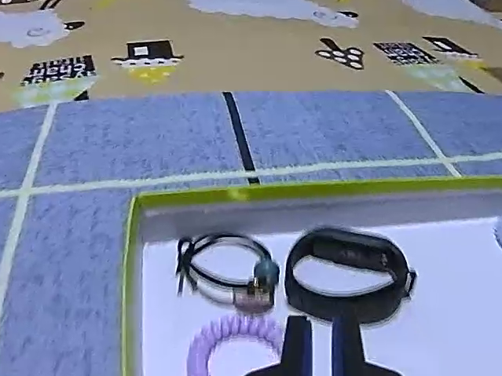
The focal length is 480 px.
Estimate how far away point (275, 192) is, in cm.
26.8
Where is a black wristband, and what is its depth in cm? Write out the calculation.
Pixel: (341, 246)
Opposite edges: (286, 264), (411, 290)
Span in the image = √((411 − 286)² + (290 − 264)²) = 128 px
Actual span ≈ 6.7 cm
Distance from the camera = focal length × actual span / span in the image = 480 × 6.7 / 128 = 25.1 cm
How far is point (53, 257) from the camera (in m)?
0.240
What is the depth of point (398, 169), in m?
0.359
